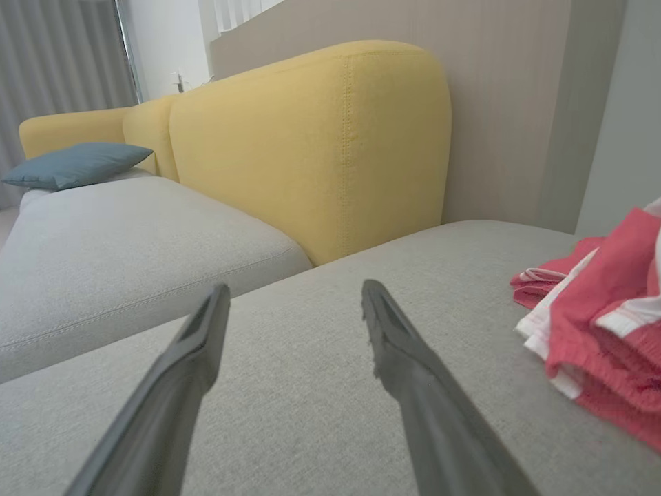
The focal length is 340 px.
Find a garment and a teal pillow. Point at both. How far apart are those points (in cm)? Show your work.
Garment: at (628, 329), depth ≈ 20.0 cm
Teal pillow: at (78, 166), depth ≈ 137.1 cm
Difference across the image ≈ 118.8 cm
Depth difference = 137.1 − 20.0 = 117.1 cm
Straight-line distance = √(difference across the image² + depth difference²) = √(118.8² + 117.1²) = 166.8 cm
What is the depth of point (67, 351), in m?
0.448
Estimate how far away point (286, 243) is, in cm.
66.0
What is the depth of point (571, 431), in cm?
20.3
